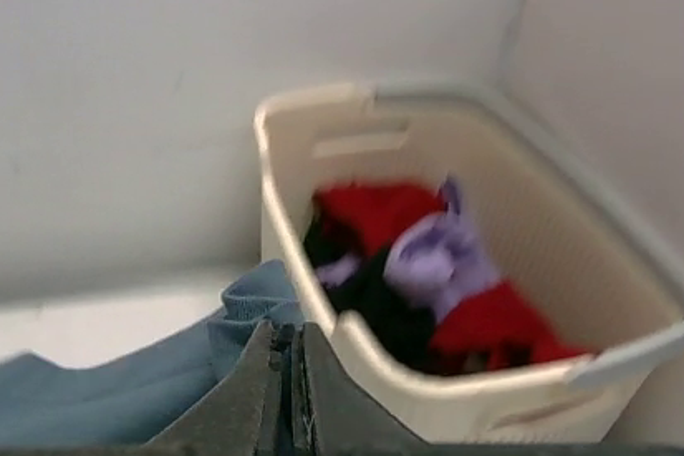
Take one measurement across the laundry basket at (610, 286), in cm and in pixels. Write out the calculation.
True size ≈ 41.2 cm
Edge pixels: (284, 94), (618, 415)
Size in pixels = √((618 − 284)² + (415 − 94)²) = 463 px
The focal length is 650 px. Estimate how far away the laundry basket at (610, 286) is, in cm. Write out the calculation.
Depth = focal length × true size ÷ size in pixels = 650 × 41.2 ÷ 463 = 57.8 cm
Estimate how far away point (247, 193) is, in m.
0.713
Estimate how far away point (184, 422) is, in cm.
8.8
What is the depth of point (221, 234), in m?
0.737
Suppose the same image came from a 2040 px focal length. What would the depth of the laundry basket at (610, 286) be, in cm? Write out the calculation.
Depth = focal length × true size ÷ size in pixels = 2040 × 41.2 ÷ 463 = 181.5 cm
